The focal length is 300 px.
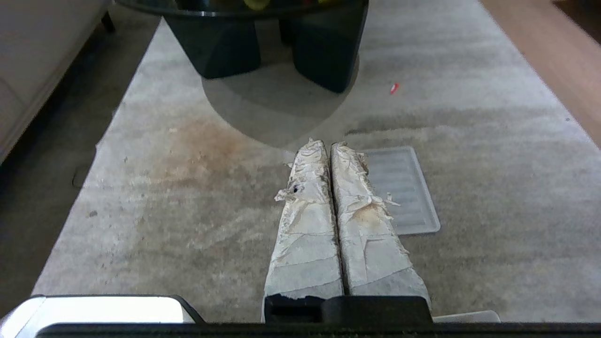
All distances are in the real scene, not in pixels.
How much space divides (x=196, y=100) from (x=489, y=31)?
4.100 feet

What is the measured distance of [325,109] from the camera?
3.407 feet

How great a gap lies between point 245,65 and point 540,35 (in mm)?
1223

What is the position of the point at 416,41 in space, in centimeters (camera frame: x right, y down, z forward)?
(48.1, -54.3, 125.5)

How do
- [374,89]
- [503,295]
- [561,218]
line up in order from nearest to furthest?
[503,295] → [561,218] → [374,89]

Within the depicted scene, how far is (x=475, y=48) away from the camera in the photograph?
1202 millimetres

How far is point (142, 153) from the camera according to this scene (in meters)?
0.968

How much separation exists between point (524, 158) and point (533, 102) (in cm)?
27.0

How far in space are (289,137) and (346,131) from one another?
0.610ft

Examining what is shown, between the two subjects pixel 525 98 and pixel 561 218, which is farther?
pixel 525 98

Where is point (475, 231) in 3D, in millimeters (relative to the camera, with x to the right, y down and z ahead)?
(438, 152, 753)

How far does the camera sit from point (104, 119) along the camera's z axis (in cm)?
107.5

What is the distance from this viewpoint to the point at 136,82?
1196 millimetres

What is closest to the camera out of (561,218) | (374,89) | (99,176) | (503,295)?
(503,295)

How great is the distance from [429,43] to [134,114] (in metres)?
1.191

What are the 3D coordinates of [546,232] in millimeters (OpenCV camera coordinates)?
(611, 152, 742)

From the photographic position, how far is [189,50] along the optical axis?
3.446ft

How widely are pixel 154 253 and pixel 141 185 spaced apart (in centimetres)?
23.4

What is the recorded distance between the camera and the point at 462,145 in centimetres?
91.5

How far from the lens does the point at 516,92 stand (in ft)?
3.421

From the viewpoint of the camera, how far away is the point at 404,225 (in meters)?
0.768

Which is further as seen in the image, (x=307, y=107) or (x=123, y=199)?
(x=307, y=107)

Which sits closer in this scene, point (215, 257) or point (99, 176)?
point (215, 257)
